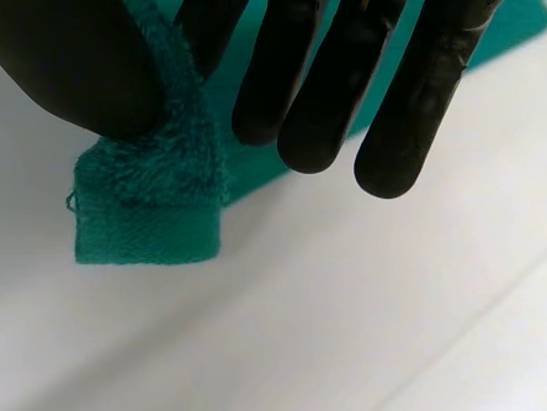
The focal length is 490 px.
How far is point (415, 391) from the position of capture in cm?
26.1

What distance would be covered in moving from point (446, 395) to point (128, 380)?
0.566 ft

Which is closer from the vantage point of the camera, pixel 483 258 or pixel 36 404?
pixel 36 404

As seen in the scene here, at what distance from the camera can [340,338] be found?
23.8 cm

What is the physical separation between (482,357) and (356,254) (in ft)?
0.351

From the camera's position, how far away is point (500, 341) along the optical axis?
0.291 metres

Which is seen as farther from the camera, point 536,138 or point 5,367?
point 536,138

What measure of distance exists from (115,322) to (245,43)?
0.133m

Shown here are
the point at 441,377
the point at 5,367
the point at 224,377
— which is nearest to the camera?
the point at 5,367

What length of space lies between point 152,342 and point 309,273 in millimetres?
77

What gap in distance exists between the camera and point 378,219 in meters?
0.249

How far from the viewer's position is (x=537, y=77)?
32.4 centimetres

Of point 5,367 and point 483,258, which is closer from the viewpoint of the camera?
point 5,367

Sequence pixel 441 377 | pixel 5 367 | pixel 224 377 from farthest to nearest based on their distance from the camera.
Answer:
pixel 441 377
pixel 224 377
pixel 5 367

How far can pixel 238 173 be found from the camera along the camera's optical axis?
0.217 m

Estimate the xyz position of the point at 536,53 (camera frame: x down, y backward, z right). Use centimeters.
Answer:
(-10.0, -32.6, 17.3)

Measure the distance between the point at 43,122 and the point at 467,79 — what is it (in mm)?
234

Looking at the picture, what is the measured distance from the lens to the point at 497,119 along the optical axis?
30.0cm

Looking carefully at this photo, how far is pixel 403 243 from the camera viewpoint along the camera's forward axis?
0.842ft

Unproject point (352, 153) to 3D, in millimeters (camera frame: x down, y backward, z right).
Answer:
(-26, -247, 40)

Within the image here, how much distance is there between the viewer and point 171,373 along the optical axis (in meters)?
0.199

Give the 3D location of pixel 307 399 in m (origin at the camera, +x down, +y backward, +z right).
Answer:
(0.089, -0.230, 0.015)

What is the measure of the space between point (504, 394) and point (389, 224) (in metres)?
0.130
